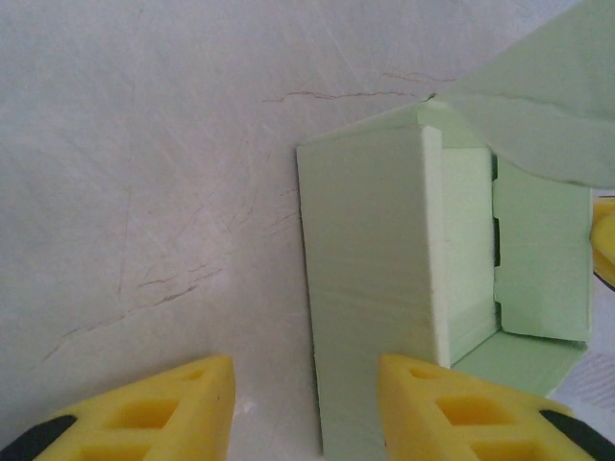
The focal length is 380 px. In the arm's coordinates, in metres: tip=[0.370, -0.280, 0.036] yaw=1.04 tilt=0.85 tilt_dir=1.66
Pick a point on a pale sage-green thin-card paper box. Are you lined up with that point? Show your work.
Pale sage-green thin-card paper box: pixel (504, 303)
Where the gripper would land if it went straight down: (266, 358)
Error right in the picture ≈ 0.150 m
Error up in the picture ≈ -0.003 m
Picture right, in the arm's axes = (cos(yaw), sin(yaw)) = (cos(1.04), sin(1.04)) = (0.506, 0.862)
Picture up, in the arm's axes = (-sin(yaw), cos(yaw)) = (-0.862, 0.506)
Move = error right × picture right + error up × picture up = 0.150 × (0.506, 0.862) + (-0.003) × (-0.862, 0.506) = (0.078, 0.128) m
Target = tip + move = (0.370, -0.280) + (0.078, 0.128) = (0.448, -0.152) m
Length of the move = √(0.078² + 0.128²) = 0.150 m
Lined up (within 0.02 m)? 0.150 ≥ 0.02, so no
